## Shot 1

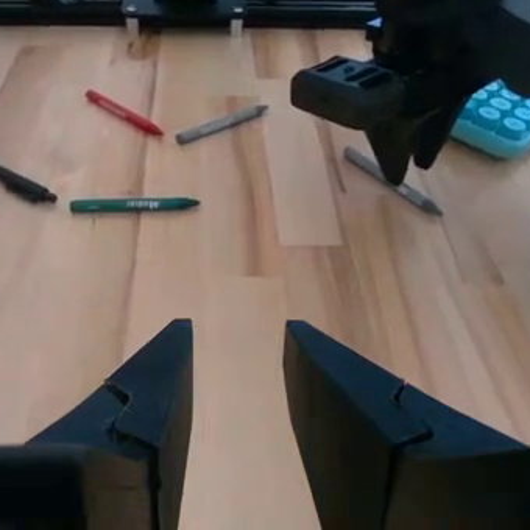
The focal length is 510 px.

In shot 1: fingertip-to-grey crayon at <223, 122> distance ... 13.0 in
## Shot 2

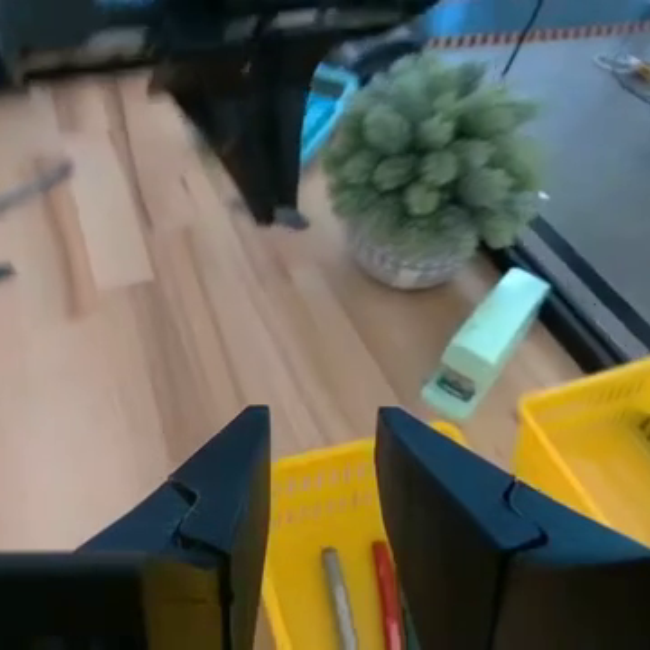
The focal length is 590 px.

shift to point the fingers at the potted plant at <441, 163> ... right: 3.3 in / up: 1.0 in
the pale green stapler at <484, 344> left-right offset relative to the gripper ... right: 4.2 in
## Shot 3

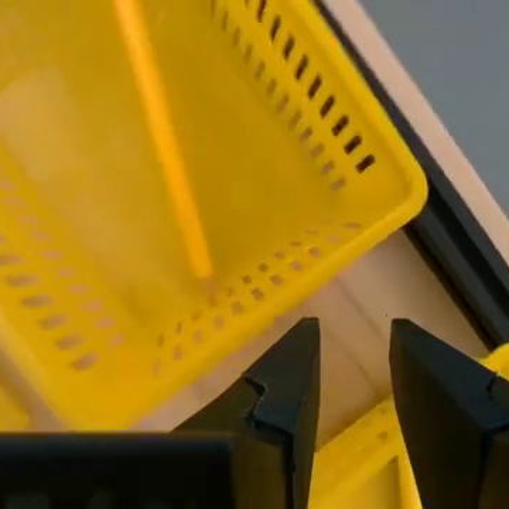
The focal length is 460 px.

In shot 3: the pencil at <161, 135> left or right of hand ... left
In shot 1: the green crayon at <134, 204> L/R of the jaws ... left
